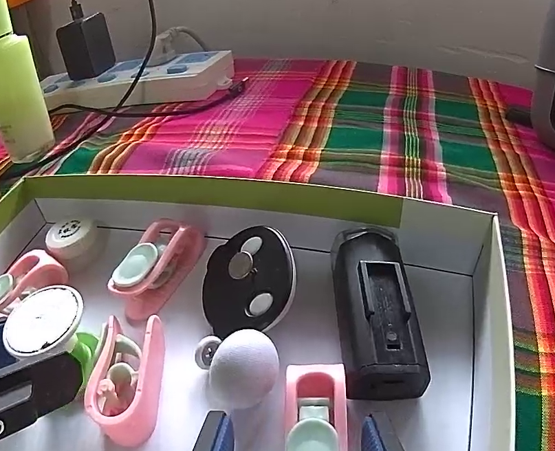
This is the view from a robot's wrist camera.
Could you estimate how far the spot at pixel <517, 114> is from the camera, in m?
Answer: Around 0.306m.
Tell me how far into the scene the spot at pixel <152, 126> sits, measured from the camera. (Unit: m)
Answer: Around 0.318m.
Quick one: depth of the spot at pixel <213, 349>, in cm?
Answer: Around 14.5cm.
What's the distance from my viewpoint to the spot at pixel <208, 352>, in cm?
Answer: Around 14.4cm.
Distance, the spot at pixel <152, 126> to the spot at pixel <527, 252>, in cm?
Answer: Around 27.3cm.
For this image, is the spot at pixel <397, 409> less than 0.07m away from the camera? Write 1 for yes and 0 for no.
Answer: 0
